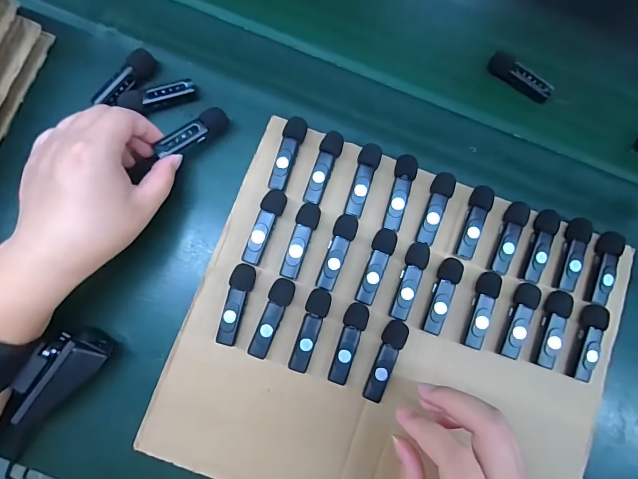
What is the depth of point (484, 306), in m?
0.30
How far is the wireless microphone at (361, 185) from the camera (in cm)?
32.1
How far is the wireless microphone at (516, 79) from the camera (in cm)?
36.0
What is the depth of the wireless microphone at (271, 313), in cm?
30.2
